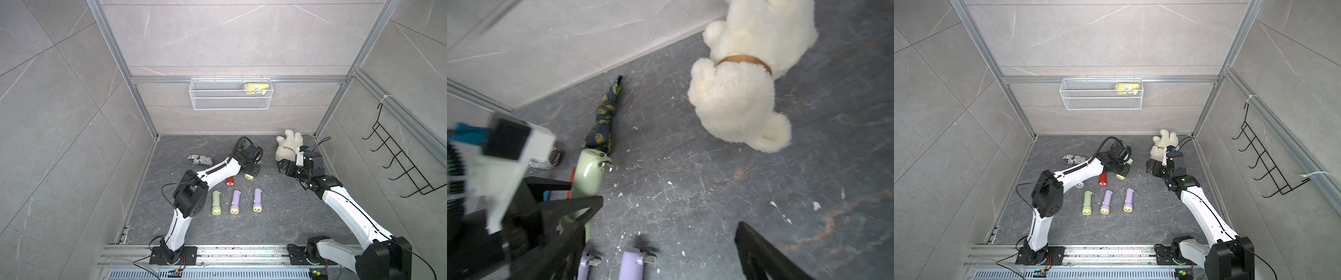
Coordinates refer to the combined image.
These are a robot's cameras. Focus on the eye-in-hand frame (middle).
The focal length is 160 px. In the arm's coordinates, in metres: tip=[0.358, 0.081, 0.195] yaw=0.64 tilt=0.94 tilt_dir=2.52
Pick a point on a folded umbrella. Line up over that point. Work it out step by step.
Folded umbrella: at (605, 121)
Where the gripper would land: (706, 221)
Gap right in the image ≈ -0.211 m
Gap up in the image ≈ 0.196 m
Image right, in the arm's axes = (cos(yaw), sin(yaw)) = (cos(0.64), sin(0.64)) = (0.802, 0.597)
Image up, in the arm's axes = (-sin(yaw), cos(yaw)) = (-0.597, 0.802)
Move = gap right × image right + gap up × image up = -0.211 × (0.802, 0.597) + 0.196 × (-0.597, 0.802) = (-0.286, 0.031) m
New position = tip + move = (0.358, 0.081) + (-0.286, 0.031) = (0.072, 0.112) m
Distance to move = √((-0.286)² + 0.031²) = 0.288 m
Lined up before moving (within 0.02 m)? 0.288 ≥ 0.02, so no
